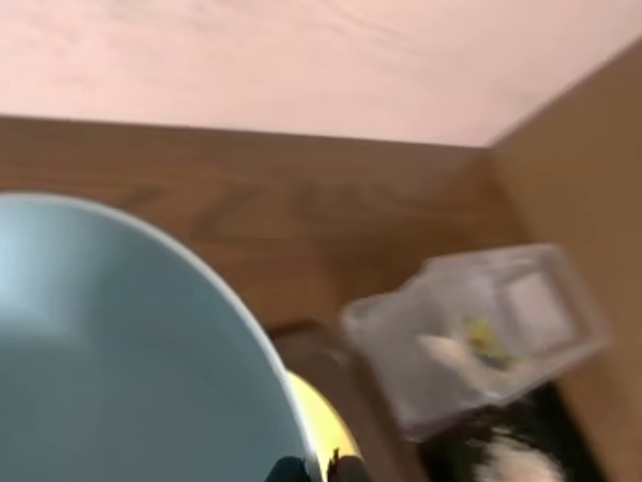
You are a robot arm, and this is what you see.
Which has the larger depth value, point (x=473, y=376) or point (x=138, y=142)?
point (x=473, y=376)

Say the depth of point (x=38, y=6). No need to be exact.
roughly 36 centimeters

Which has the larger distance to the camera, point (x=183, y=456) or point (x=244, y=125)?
point (x=244, y=125)

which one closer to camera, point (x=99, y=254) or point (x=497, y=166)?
point (x=99, y=254)

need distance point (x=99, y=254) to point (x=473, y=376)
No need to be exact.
roughly 52 centimeters

